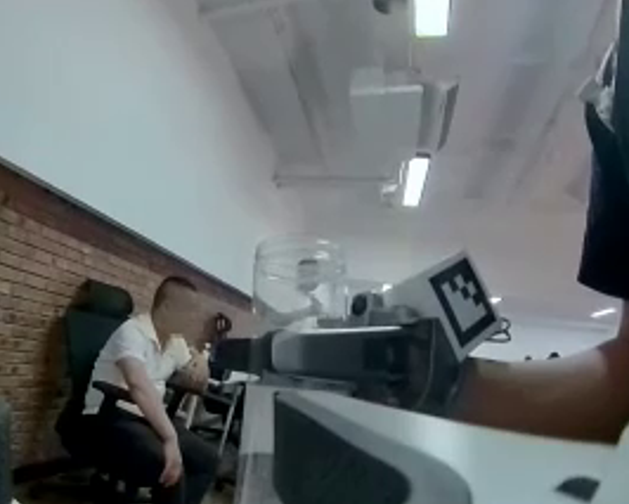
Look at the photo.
Question: For this image, determine the depth of the cup at (299, 275). [m]
Answer: 0.22

Question: the depth at the point at (426, 285)? [m]
Answer: 0.25

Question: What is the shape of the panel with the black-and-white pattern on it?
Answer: Roughly square

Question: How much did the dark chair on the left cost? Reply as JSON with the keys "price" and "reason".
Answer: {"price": null, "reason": "The photo doesn't show what the chair cost, so I can't tell."}

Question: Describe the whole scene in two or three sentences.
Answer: The photo shows an indoor room with a brick lower wall, a pale upper wall and bright ceiling lights. Someone in a white top sits in a dark chair on the left, while a device bearing a black-and-white marker and a clear container are in the middle. Another person's bare arm reaches in from the right.

